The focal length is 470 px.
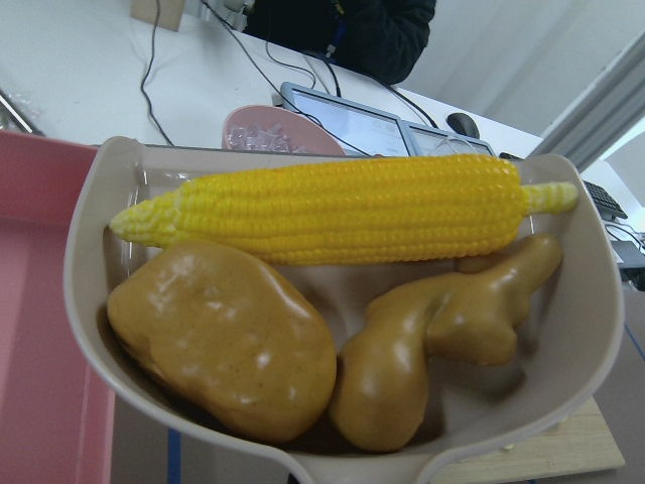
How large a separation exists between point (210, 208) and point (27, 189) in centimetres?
32.2

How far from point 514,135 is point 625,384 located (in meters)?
0.870

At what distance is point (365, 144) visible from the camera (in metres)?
0.962

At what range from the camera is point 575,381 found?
0.185 metres

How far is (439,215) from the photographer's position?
0.200 meters

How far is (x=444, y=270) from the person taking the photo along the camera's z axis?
0.232 m

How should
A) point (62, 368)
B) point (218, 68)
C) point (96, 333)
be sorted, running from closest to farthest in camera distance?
point (96, 333)
point (62, 368)
point (218, 68)

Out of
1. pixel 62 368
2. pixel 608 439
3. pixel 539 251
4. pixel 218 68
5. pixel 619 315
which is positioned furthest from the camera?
pixel 218 68

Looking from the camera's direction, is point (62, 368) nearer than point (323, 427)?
No

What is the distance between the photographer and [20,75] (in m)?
0.686

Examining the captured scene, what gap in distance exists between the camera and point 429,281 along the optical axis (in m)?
0.203

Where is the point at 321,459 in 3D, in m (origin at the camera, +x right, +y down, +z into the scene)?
(0.000, 0.068, 0.148)

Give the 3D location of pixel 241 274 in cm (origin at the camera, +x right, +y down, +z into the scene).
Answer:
(-3.0, 1.1, 17.0)

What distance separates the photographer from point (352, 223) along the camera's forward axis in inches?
7.73

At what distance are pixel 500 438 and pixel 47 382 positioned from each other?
350 mm

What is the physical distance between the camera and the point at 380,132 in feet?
3.351

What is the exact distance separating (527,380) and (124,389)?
0.547 ft

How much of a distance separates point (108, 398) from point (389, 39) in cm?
112.5

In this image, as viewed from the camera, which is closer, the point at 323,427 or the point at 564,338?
the point at 323,427

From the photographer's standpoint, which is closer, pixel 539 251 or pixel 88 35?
pixel 539 251

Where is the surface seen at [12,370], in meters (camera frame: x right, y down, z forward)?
(-0.241, 0.097, 0.362)

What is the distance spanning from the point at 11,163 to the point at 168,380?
0.345 m

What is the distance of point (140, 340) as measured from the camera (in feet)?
0.532
